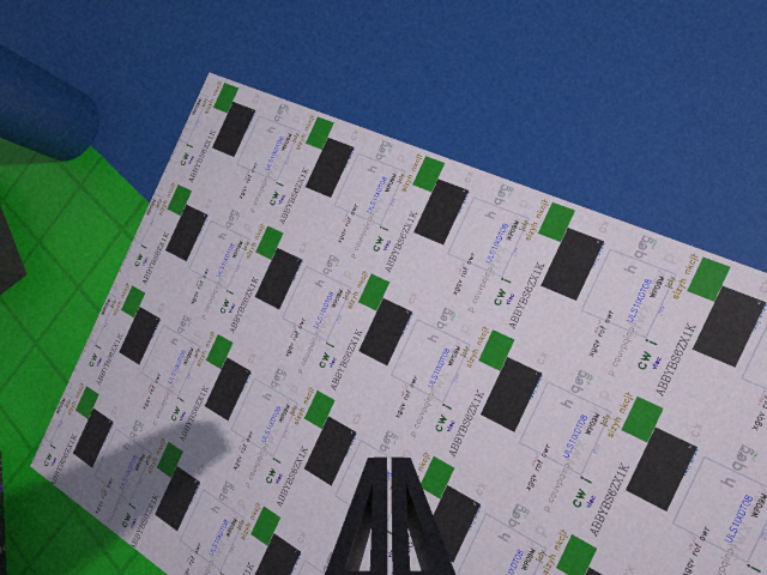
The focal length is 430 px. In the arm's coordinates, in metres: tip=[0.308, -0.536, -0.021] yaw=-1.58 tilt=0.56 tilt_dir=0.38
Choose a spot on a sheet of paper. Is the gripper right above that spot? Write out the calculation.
Sheet of paper: pixel (417, 345)
Spot straight below the gripper: (424, 424)
Gap right in the picture: about -0.002 m
Gap up in the picture: about 0.031 m
Picture right, in the arm's axes = (cos(yaw), sin(yaw)) = (cos(-1.58), sin(-1.58)) = (-0.009, -1.000)
Picture up, in the arm's axes = (-sin(yaw), cos(yaw)) = (1.000, -0.009)
Move = gap right * picture right + gap up * picture up = -0.002 * (-0.009, -1.000) + 0.031 * (1.000, -0.009) = (0.031, 0.002) m
New position = tip + move = (0.308, -0.536) + (0.031, 0.002) = (0.339, -0.534) m
Distance to move = sqrt(0.031^2 + 0.002^2) = 0.031 m
Lined up (within 0.02 m)? 0.031 >= 0.02, so no
